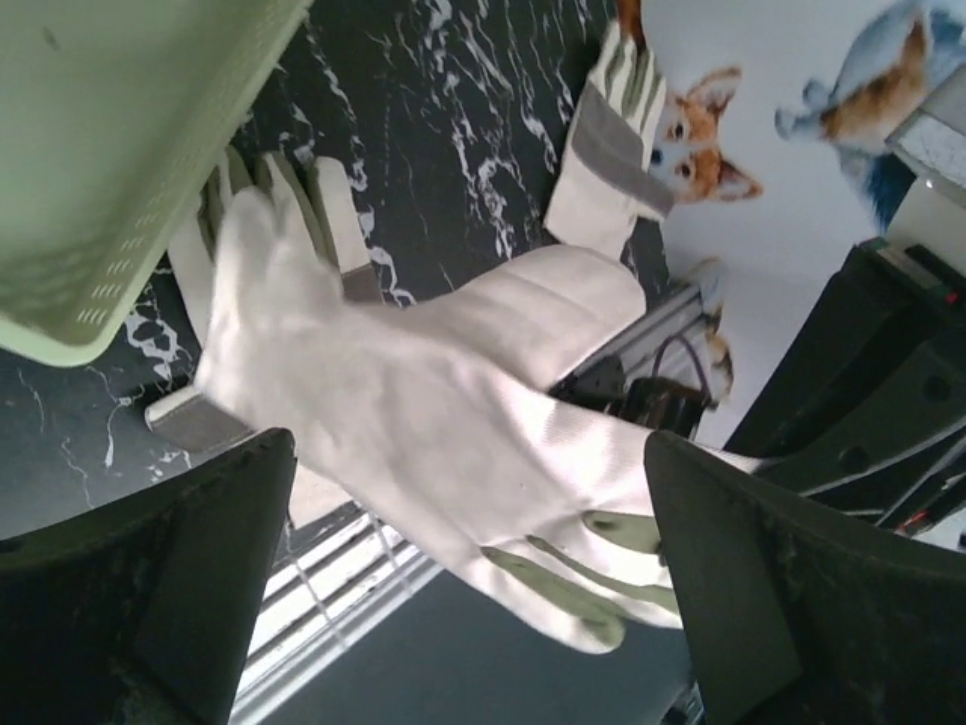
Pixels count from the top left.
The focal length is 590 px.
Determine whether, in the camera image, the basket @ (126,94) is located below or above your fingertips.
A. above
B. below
A.
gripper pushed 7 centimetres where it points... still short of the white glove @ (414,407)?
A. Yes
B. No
B.
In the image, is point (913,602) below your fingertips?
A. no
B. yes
B.
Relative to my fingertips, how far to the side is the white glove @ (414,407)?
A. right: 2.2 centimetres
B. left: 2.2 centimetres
B.
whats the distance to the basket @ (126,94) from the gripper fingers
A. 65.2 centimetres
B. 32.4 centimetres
B.
